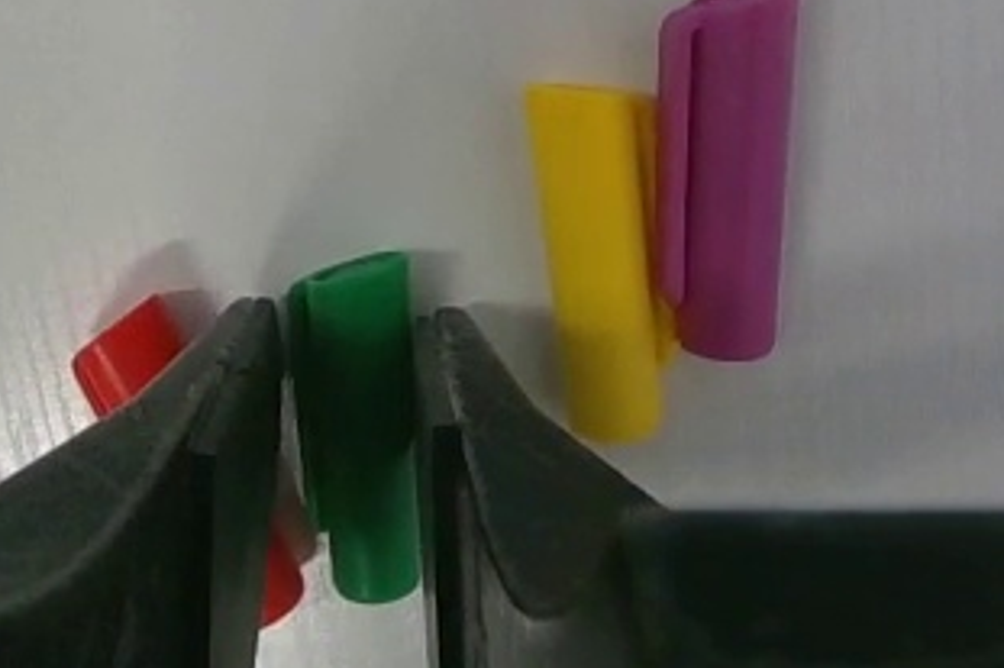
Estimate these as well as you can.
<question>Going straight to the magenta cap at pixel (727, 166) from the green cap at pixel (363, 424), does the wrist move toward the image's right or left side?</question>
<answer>right</answer>
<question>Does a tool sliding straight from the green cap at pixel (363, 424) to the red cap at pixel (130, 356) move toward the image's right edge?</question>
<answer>no</answer>
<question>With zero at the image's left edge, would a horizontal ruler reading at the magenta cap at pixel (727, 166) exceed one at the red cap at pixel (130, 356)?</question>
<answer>yes</answer>
